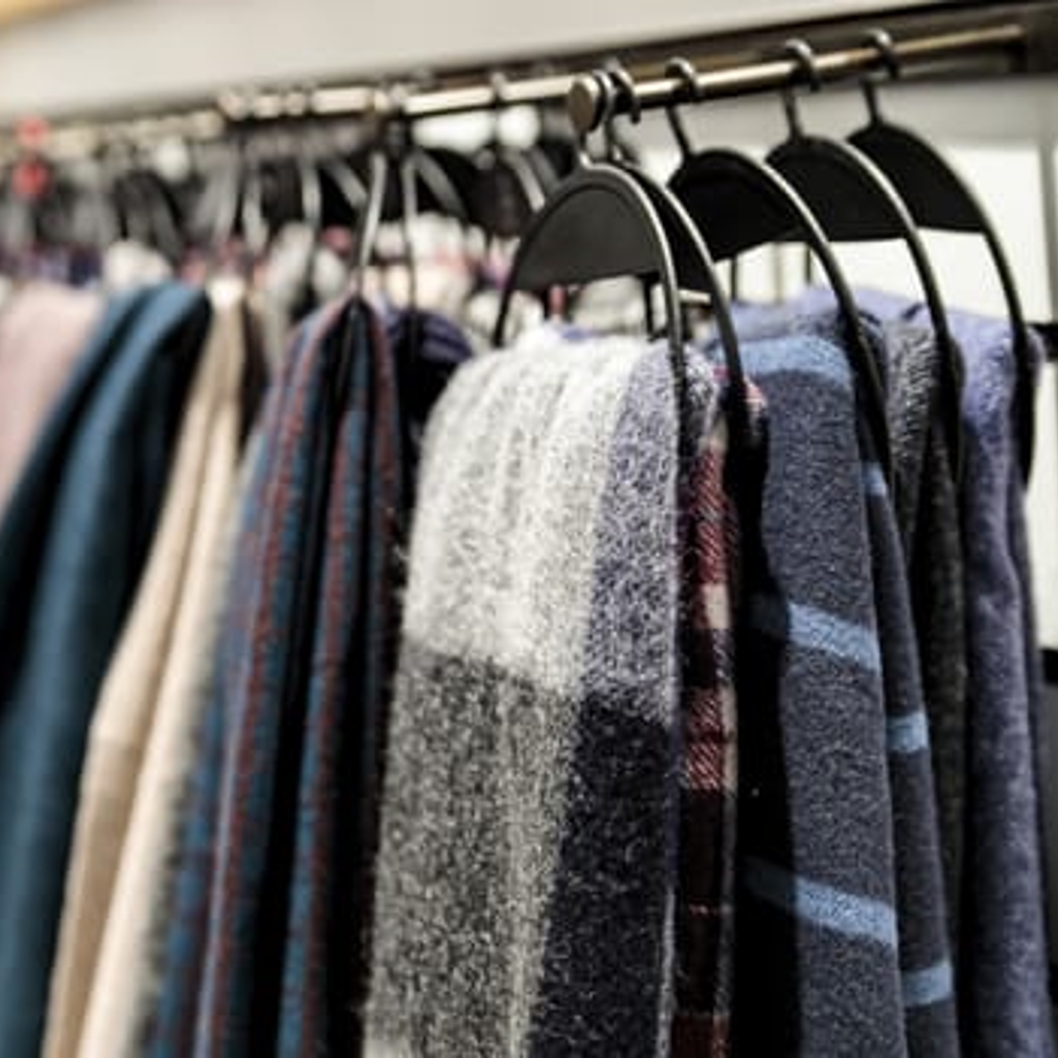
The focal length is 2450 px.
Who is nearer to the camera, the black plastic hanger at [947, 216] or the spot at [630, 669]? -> Should be the spot at [630, 669].
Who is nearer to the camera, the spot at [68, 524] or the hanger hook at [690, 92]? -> Should be the hanger hook at [690, 92].
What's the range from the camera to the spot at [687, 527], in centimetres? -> It's roughly 102.4 centimetres from the lens.
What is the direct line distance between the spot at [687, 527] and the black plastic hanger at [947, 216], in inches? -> It's about 11.2 inches.
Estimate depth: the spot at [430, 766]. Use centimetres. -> Approximately 110.6 centimetres.
